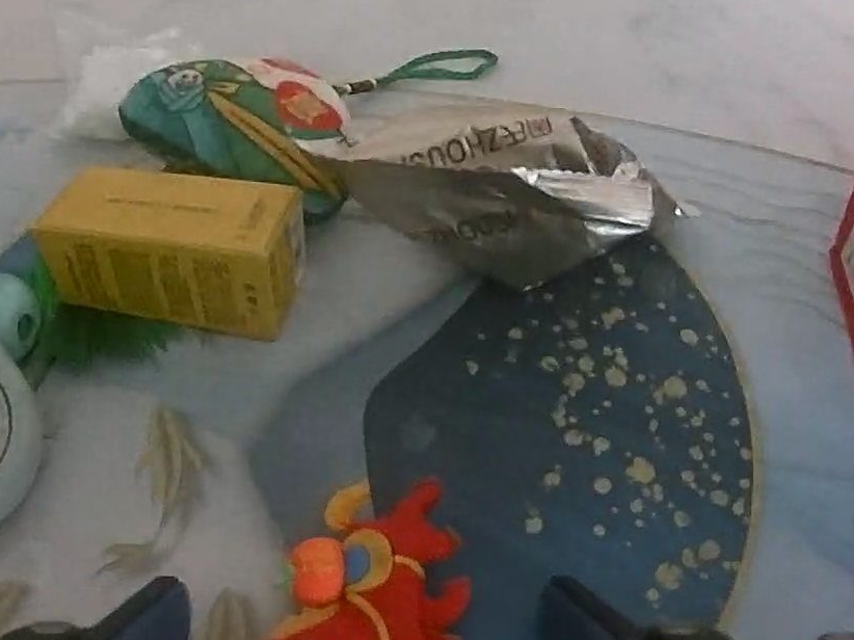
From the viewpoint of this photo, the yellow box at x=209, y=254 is 7.5 in away.
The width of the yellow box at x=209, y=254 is 1.6 in.
